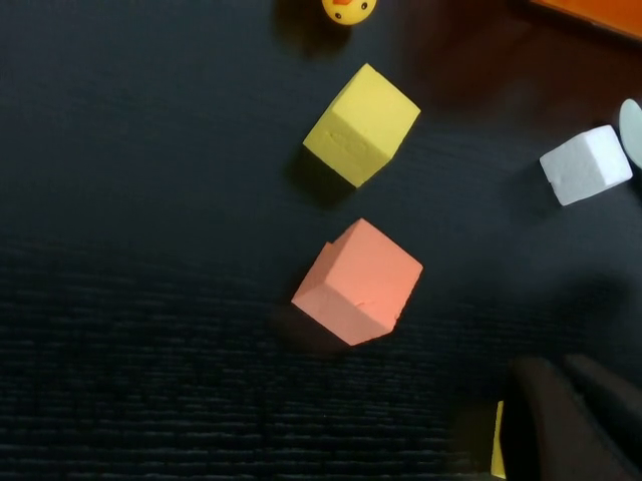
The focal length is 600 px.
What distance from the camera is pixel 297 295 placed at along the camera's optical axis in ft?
0.92

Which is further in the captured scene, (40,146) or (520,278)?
(520,278)

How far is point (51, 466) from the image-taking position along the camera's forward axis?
8.78 inches

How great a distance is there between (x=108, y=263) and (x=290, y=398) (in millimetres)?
97

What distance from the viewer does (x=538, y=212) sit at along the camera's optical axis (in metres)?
0.37

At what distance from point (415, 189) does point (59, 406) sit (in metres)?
0.21

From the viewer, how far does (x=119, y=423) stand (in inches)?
9.32

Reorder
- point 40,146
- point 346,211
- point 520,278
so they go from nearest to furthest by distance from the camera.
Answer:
1. point 40,146
2. point 346,211
3. point 520,278

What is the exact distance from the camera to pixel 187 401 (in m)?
0.25

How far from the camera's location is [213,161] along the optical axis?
0.29 metres

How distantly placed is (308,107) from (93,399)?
7.03 inches

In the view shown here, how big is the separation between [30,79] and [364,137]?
14.9 cm

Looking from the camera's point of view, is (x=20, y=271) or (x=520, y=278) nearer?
(x=20, y=271)

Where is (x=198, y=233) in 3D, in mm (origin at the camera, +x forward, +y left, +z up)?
(274, 54, 7)

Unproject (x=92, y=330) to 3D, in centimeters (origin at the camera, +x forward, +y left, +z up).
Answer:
(24.3, 9.0, -3.2)

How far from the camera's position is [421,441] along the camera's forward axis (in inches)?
11.40

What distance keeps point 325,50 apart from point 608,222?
0.703 feet

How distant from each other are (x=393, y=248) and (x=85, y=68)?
16.1 cm

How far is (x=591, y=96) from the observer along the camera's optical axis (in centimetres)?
43.1

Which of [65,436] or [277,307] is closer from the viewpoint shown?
[65,436]

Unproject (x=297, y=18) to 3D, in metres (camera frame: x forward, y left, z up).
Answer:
(0.338, 0.011, 0.128)

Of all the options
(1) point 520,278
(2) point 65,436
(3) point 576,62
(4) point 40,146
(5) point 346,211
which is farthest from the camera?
(3) point 576,62

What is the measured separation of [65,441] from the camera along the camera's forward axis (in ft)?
0.75
